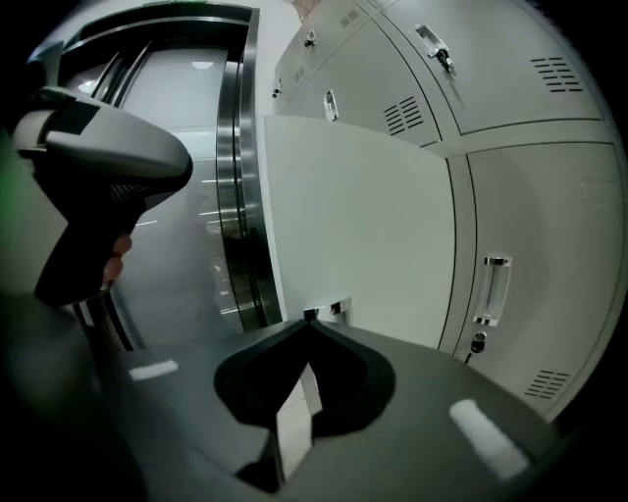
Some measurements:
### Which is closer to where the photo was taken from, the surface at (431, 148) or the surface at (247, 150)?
the surface at (431, 148)

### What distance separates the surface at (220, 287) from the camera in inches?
26.7 in

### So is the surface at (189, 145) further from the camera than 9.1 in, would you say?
yes

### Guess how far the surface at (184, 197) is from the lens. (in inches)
22.4 in

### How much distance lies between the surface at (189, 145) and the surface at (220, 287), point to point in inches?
30.6 in

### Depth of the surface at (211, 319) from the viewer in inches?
25.6 in

